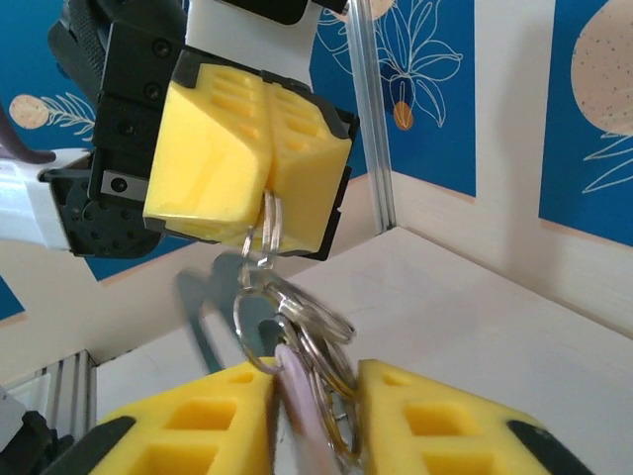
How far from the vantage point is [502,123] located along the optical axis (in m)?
0.601

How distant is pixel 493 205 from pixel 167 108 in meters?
0.686

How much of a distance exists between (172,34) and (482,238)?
0.677 m

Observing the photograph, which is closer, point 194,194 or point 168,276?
point 194,194

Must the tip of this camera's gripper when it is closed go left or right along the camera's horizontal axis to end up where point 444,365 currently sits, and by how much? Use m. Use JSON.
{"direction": "right", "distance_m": 0.186}

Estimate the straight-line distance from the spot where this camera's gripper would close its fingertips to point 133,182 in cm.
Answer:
11.3

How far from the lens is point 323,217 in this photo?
0.332 feet

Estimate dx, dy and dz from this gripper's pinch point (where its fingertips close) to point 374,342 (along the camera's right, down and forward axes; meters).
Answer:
(0.095, 0.136, 0.532)

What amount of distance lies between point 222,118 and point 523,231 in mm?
669

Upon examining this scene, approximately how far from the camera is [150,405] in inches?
2.67

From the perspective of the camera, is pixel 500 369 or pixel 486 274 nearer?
pixel 500 369

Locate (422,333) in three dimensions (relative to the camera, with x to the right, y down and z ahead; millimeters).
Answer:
(173, 154, 620)

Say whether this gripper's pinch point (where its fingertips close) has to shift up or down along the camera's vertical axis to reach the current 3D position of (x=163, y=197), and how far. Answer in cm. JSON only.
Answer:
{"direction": "up", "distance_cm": 4.3}

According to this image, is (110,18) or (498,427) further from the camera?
(110,18)

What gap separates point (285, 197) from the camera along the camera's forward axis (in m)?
0.084

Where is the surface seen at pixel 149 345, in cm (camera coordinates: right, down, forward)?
(-31.3, 20.6, 73.5)

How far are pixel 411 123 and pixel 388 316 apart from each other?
0.391m

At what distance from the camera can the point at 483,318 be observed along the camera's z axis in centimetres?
62.4

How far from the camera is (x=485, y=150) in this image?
2.140 feet

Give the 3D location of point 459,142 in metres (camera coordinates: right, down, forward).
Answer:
(0.261, -0.170, 0.697)

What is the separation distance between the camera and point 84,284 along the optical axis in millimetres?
710

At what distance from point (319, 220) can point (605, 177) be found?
55.3cm

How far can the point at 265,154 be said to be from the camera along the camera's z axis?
0.079 metres

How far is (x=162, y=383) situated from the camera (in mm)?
641

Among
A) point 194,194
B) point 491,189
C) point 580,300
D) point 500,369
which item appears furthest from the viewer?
point 491,189

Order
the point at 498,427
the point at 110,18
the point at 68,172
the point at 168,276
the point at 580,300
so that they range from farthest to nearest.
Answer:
1. the point at 168,276
2. the point at 580,300
3. the point at 68,172
4. the point at 110,18
5. the point at 498,427
